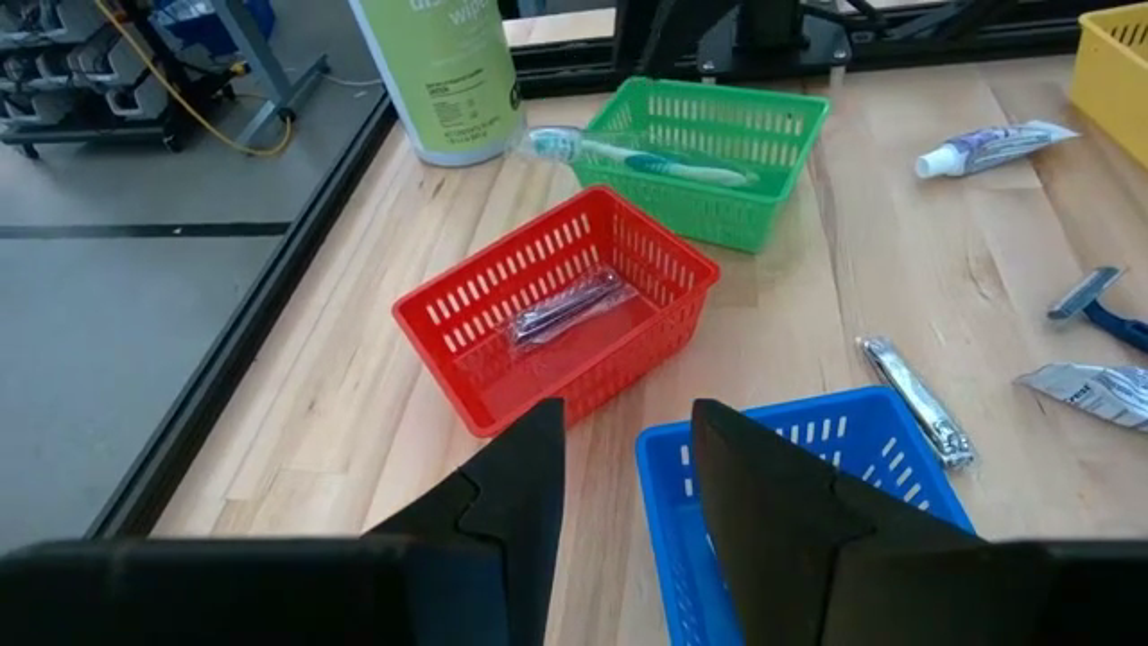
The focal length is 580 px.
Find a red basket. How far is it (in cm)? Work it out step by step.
Position in the image: (558, 332)
Endpoints: (516, 230), (619, 390)
Span in the image = sqrt((619 - 516)^2 + (390 - 230)^2) = 190 px
True span: about 11.5 cm
Distance from the camera = focal length * true span / span in the image = 580 * 11.5 / 190 = 35.1 cm
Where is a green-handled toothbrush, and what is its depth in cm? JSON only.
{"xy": [639, 160], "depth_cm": 39.6}
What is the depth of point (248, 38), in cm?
233.8
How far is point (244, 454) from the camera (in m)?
0.348
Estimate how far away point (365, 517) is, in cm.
30.9
